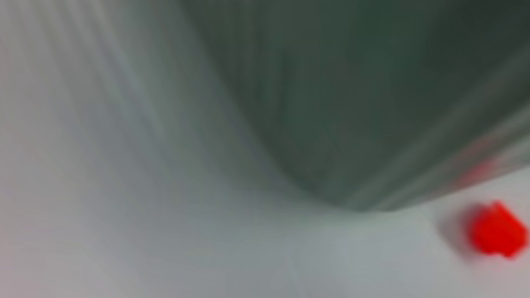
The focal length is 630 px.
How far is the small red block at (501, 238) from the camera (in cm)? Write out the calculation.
Physical span ≈ 1.8 cm
Opposite edges: (477, 215), (517, 253)
Apparent span = √((517 - 477)² + (253 - 215)²) = 55 px
Depth = focal length × physical span / apparent span = 630 × 1.8 / 55 = 20.6 cm
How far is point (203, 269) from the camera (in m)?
0.214
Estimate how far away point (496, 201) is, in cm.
22.3
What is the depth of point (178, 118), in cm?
22.8
